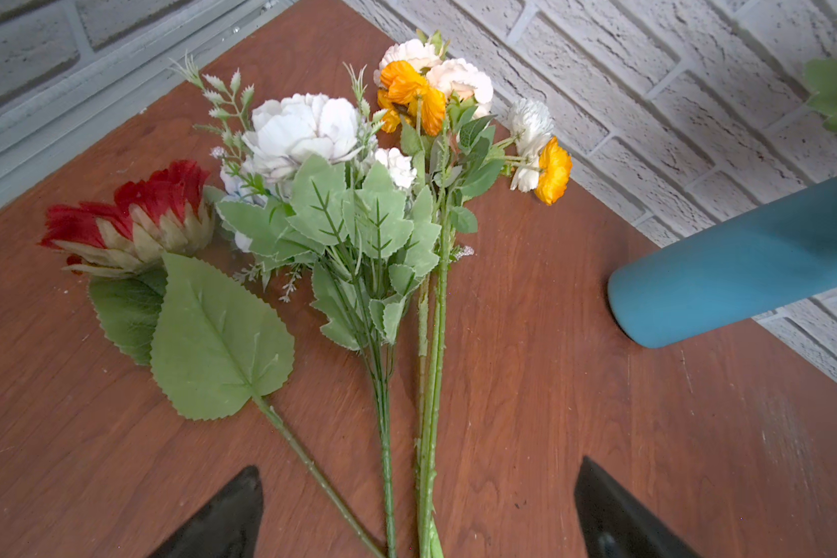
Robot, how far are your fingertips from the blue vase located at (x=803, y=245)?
approx. 36.0cm

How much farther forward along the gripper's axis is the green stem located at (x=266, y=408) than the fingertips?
approx. 9.2cm

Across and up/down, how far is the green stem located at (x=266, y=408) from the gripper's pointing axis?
9.1cm left; 6.6cm down

